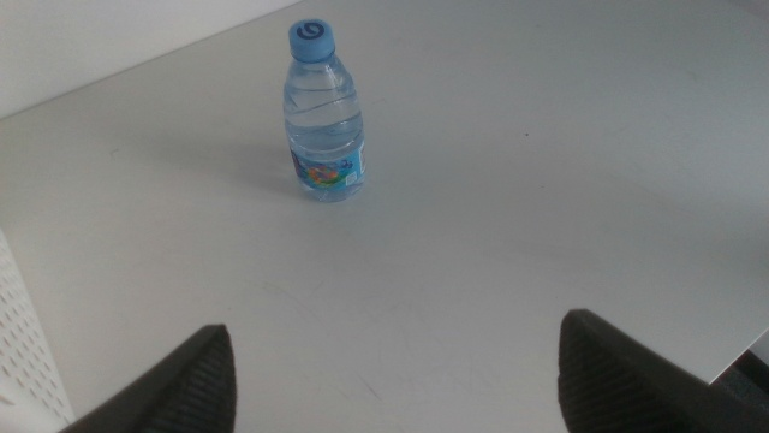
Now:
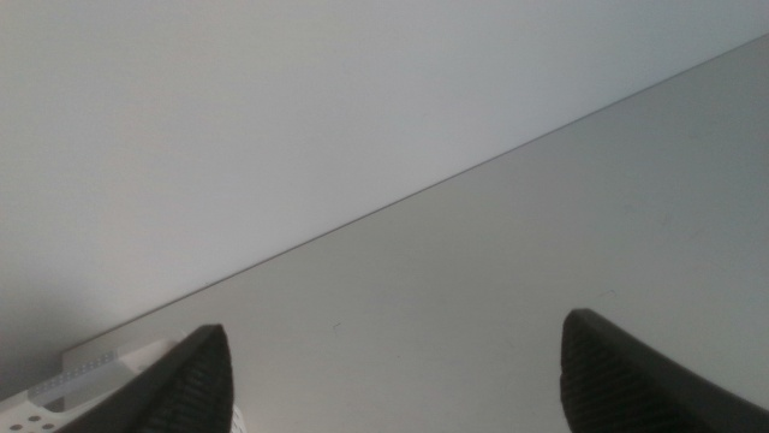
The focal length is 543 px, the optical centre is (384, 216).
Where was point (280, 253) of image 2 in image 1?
[43, 102]
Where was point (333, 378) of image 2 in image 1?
[99, 195]
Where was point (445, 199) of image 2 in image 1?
[222, 47]
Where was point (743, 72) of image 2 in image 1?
out of view
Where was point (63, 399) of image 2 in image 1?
out of view
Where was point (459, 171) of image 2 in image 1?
[236, 23]
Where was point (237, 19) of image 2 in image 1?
out of view
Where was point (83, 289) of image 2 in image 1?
out of view
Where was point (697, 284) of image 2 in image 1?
[439, 90]
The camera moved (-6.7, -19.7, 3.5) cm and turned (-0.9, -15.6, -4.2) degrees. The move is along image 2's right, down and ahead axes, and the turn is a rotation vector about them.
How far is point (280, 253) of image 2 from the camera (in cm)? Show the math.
Same point in image 1: (43, 102)
Lens distortion: small
Without the rotation = (43, 102) rotated by (0.9, 15.6, 4.2) degrees = (230, 90)
Shift in y = 90 - 253 = -163 px
Pixels from centre = 90 - 216 = -126 px
Depth = (focal length * move down - pixels from centre * move ahead) / shift = (543 * (-19.7) - (-126) * 3.5) / (-163) = (-10697.1 - (-441)) / (-163) = -10256.1 / (-163) = 62.9 cm
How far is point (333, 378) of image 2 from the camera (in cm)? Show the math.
Same point in image 1: (99, 195)
Lens distortion: small
Without the rotation = (99, 195) rotated by (0.9, 15.6, 4.2) degrees = (270, 175)
Shift in y = 175 - 378 = -203 px
Pixels from centre = 175 - 216 = -41 px
Depth = (focal length * move down - pixels from centre * move ahead) / shift = (543 * (-19.7) - (-41) * 3.5) / (-203) = (-10697.1 - (-143.5)) / (-203) = -10553.6 / (-203) = 52.0 cm
